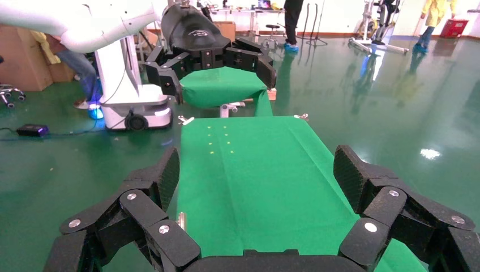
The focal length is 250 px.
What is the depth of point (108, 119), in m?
1.785
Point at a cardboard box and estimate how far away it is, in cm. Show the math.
Pixel: (62, 73)
Edge pixels: (60, 63), (63, 81)
Span in the image = sqrt((63 - 60)^2 + (81 - 63)^2) = 18 px
Physical span ≈ 18.4 cm
Distance from the camera = focal length * physical span / span in the image = 250 * 18.4 / 18 = 255.6 cm
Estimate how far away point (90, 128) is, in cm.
187.6
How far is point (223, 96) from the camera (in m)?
1.427
